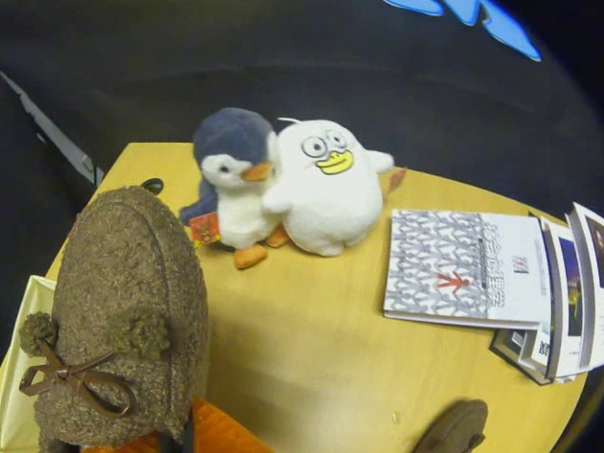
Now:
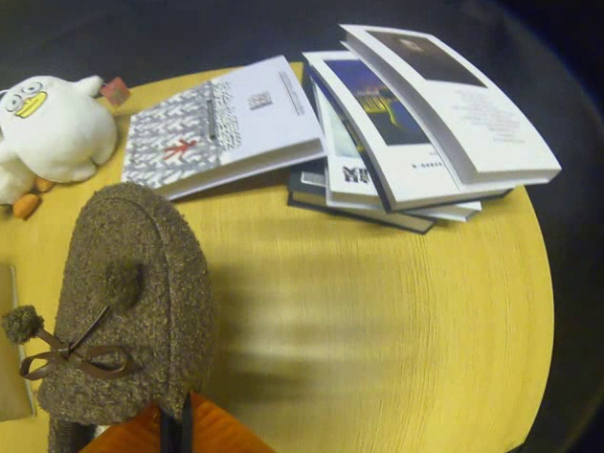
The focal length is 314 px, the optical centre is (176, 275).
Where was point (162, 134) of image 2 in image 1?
[434, 254]
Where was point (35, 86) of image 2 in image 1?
[340, 139]
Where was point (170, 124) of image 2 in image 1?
[443, 247]
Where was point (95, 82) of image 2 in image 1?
[388, 162]
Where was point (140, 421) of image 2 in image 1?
on the gripper
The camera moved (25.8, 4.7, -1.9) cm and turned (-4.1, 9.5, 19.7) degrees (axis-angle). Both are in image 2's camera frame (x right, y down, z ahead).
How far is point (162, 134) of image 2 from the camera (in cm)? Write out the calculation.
In image 1: (434, 254)
Lens distortion: too large to triangulate
Estimated depth ≈ 35.2 cm
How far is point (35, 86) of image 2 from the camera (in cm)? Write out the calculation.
In image 1: (340, 139)
Lens distortion: too large to triangulate
Estimated depth ≈ 32.2 cm
